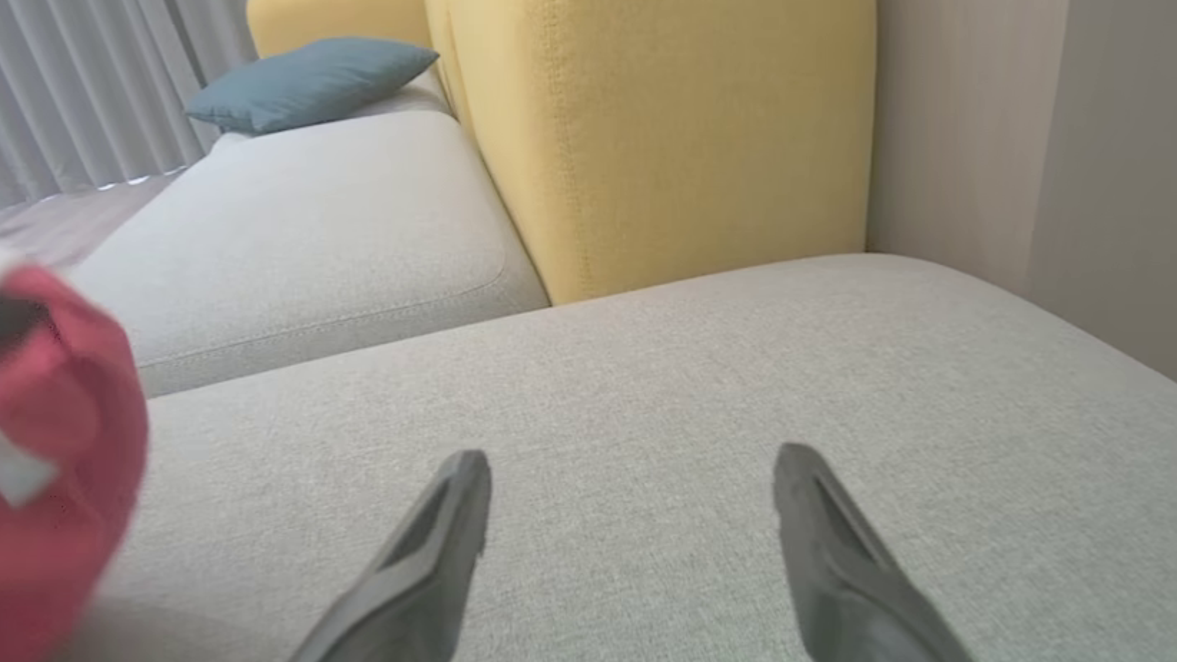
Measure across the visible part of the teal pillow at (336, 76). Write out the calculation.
True span ~ 54.6 cm
Edges: (204, 120), (423, 48)
Span in the image = sqrt((423 - 204)**2 + (120 - 48)**2) = 231 px
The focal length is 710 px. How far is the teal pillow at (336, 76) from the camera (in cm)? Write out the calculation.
Distance from the camera = focal length * true span / span in the image = 710 * 54.6 / 231 = 167.8 cm
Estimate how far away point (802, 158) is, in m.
0.621
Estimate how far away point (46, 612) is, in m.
0.213
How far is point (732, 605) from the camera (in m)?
0.259
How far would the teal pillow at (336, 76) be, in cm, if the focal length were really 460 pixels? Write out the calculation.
Distance from the camera = focal length * true span / span in the image = 460 * 54.6 / 231 = 108.7 cm
